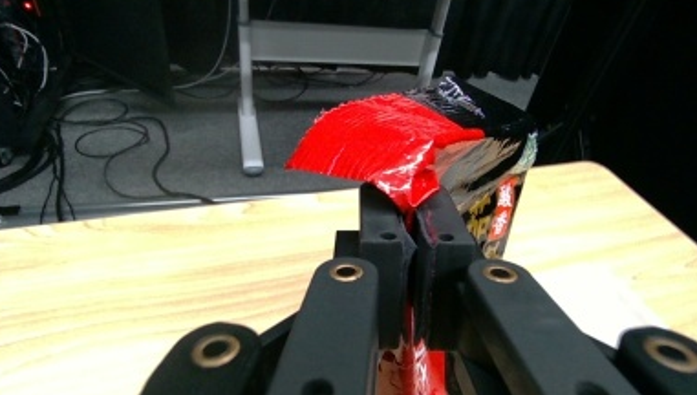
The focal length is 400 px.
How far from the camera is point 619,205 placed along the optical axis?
46.5cm

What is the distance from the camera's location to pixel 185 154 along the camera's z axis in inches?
56.65

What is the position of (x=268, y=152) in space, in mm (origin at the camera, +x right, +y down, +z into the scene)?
(-302, -170, 1509)

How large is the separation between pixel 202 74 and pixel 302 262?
1720 millimetres

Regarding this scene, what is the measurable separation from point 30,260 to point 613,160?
1.499 meters

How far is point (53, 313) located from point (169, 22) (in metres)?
1.675

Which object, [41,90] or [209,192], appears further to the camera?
[41,90]

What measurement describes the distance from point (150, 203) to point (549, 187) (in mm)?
1150

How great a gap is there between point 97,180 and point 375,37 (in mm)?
1112

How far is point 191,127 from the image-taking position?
1.566 metres

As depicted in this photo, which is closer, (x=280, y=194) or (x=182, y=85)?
(x=280, y=194)

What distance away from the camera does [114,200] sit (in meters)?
1.236

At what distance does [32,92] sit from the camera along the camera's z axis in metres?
1.374

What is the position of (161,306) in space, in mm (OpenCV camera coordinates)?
(-139, 81, 301)

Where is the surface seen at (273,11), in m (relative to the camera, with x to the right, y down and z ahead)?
(-0.321, -0.799, 1.703)

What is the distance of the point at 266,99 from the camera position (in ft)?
5.861

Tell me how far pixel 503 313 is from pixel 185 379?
0.151 feet

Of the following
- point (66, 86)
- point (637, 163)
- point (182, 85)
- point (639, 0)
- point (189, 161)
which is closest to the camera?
point (639, 0)

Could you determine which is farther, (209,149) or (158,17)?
(209,149)

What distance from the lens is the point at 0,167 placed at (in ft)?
4.187

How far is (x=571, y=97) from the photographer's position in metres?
1.288

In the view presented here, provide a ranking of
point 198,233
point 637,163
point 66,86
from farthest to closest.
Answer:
1. point 66,86
2. point 637,163
3. point 198,233

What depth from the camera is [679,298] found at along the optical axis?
36.8 centimetres
